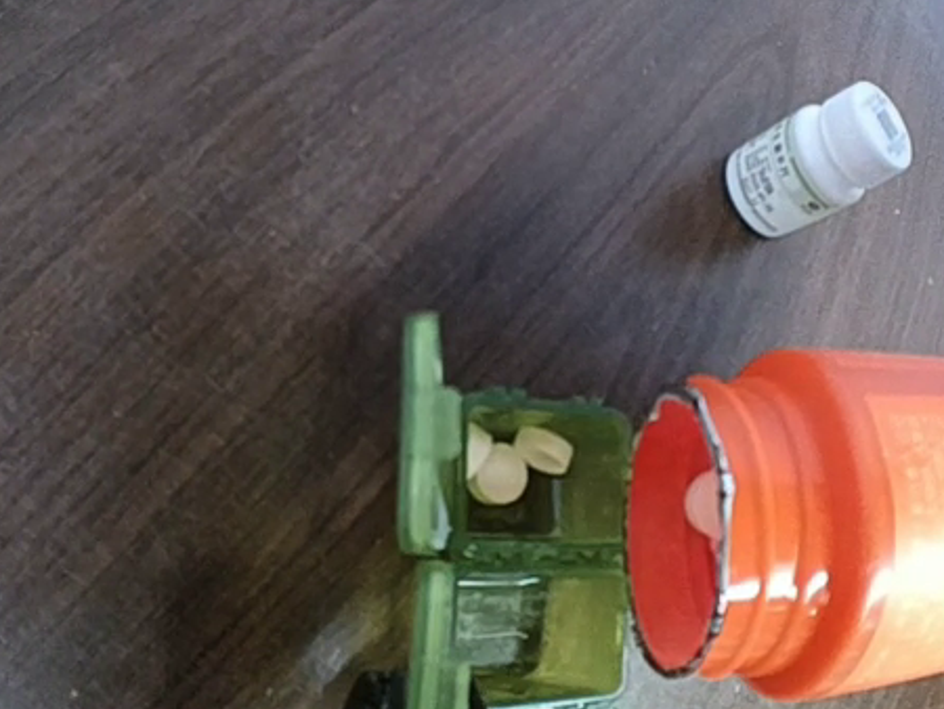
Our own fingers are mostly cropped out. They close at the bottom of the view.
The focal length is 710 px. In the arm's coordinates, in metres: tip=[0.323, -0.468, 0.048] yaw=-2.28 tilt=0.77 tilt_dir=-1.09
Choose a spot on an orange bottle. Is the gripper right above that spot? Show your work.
Orange bottle: pixel (884, 485)
Where the gripper would land: (351, 663)
Error right in the image ≈ 0.043 m
Error up in the image ≈ 0.028 m
Image right, in the arm's axes = (cos(yaw), sin(yaw)) = (cos(-2.28), sin(-2.28)) = (-0.651, -0.759)
Image up, in the arm's axes = (-sin(yaw), cos(yaw)) = (0.759, -0.651)
Move = error right × image right + error up × image up = 0.043 × (-0.651, -0.759) + 0.028 × (0.759, -0.651) = (-0.007, -0.051) m
New position = tip + move = (0.323, -0.468) + (-0.007, -0.051) = (0.316, -0.519) m
Length of the move = √((-0.007)² + (-0.051)²) = 0.051 m
Lined up (within 0.02 m)? 0.051 ≥ 0.02, so no
